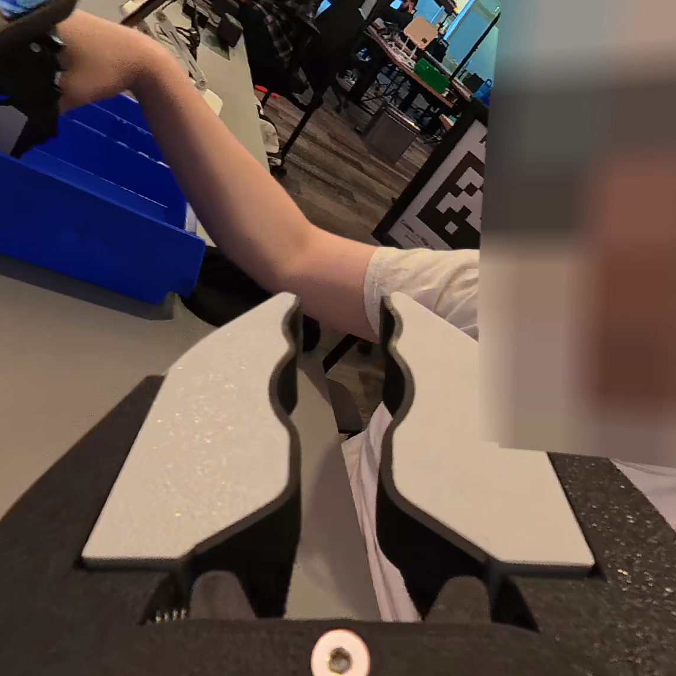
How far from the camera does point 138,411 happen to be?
8.6 centimetres

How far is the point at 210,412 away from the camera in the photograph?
0.087 meters

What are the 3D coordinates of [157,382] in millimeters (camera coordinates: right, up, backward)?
(-35, -8, -94)

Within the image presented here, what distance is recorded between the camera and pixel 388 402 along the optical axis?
0.107m

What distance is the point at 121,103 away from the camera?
0.525 metres

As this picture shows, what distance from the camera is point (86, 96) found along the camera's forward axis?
39.6 centimetres

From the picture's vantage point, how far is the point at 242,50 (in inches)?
57.99

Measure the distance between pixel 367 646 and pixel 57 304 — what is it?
446 millimetres

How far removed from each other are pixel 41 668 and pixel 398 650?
0.127ft

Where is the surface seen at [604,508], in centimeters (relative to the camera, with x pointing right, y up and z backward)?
(3.9, -2.5, -7.1)

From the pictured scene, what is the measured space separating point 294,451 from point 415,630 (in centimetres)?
3.3

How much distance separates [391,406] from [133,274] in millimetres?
406

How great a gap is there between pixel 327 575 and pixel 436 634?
0.384 metres

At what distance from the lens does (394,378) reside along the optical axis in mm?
102

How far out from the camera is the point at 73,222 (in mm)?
398

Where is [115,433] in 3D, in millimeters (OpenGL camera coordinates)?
(-38, -16, -82)

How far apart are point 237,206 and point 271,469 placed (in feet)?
1.437

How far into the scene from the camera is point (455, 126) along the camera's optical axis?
0.818m
